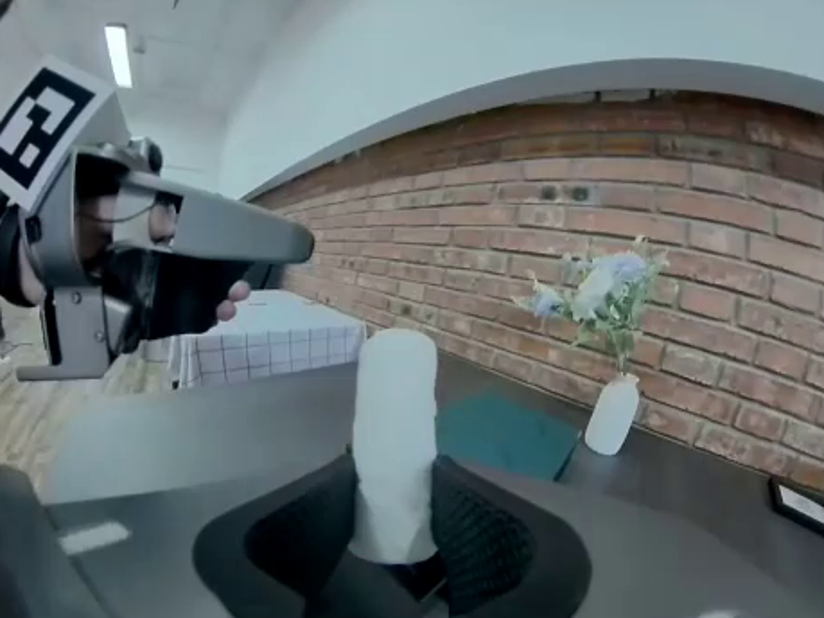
* **estimated depth of the teal flat box (cm):** 27.0
* **estimated depth of the small white cylinder (cm):** 10.0
* **the small white cylinder width (cm):** 3.4
